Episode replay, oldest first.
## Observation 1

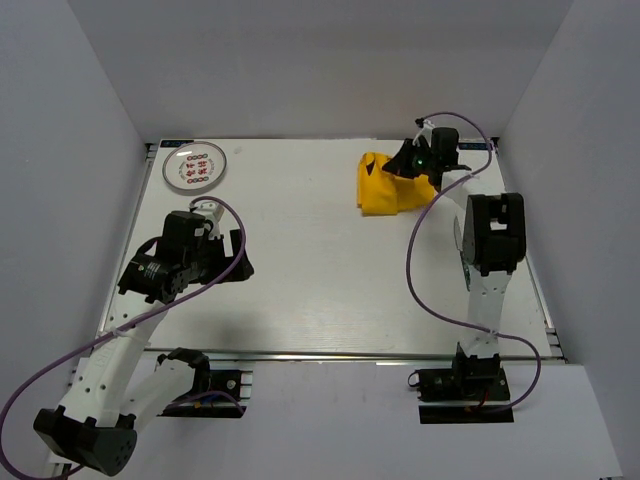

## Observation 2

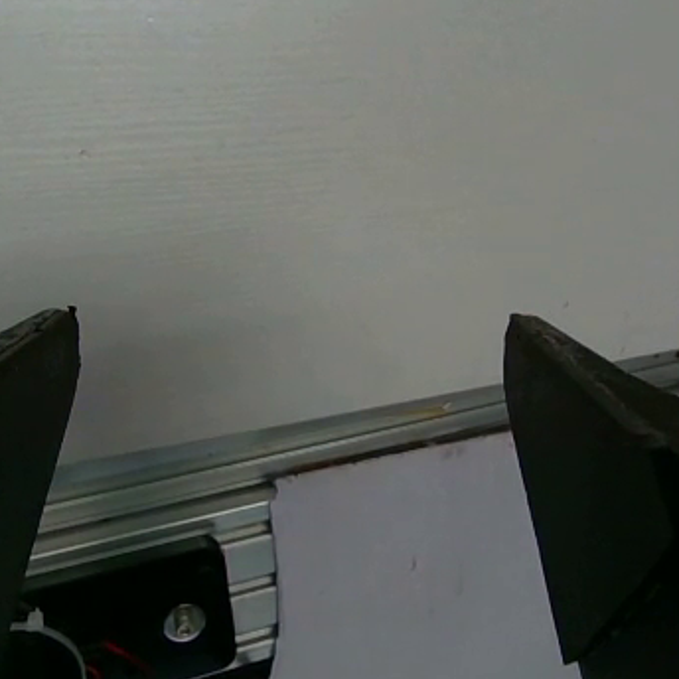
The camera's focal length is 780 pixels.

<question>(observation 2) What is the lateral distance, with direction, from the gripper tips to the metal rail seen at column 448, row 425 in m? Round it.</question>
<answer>Estimate: 0.07 metres to the right.</answer>
